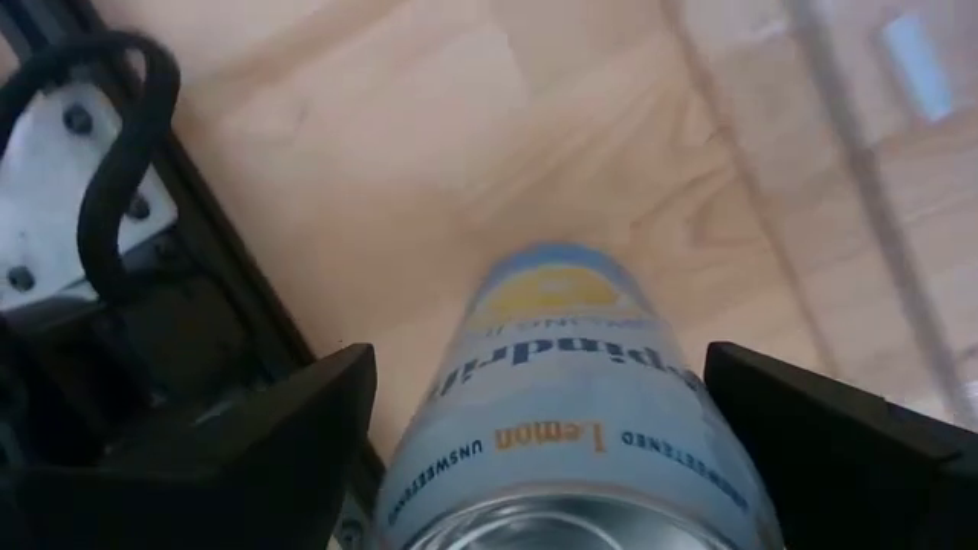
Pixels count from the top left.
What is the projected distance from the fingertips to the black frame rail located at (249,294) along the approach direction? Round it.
3in
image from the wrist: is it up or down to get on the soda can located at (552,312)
up
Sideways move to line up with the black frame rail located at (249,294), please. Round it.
4in to the left
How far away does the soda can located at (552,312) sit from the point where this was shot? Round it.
4in
